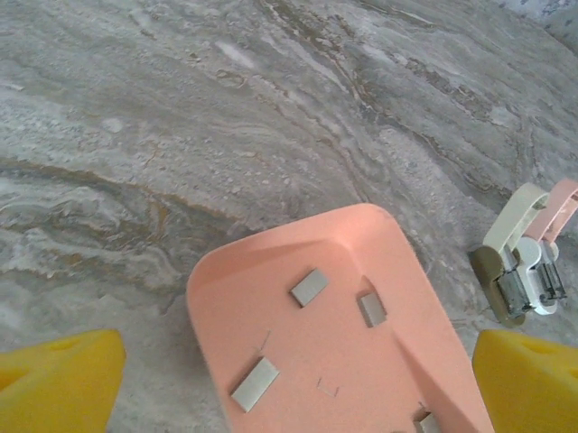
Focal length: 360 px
Which is farther away in this picture, the spot at pixel (88,314) or the spot at pixel (58,114)?
a: the spot at pixel (88,314) b: the spot at pixel (58,114)
b: the spot at pixel (58,114)
Tell me the distance between the spot at pixel (58,114) and the spot at pixel (303,292).
a: 4.6 cm b: 17.6 cm c: 9.0 cm d: 2.4 cm
b: 17.6 cm
What's the z-distance of the spot at pixel (303,292) from the camera?
a: 4.5 cm b: 9.8 cm c: 21.2 cm
c: 21.2 cm
Tell me the distance from the viewpoint to the spot at pixel (117,48).
a: 23.4 cm b: 43.0 cm
a: 23.4 cm
How much is the distance from the spot at pixel (117,48) to the spot at pixel (137,374)?
a: 20.4 cm b: 34.4 cm
a: 20.4 cm
Please report the distance between the lens and the spot at pixel (24,314).
a: 9.9 cm b: 15.9 cm c: 41.2 cm d: 25.6 cm
b: 15.9 cm
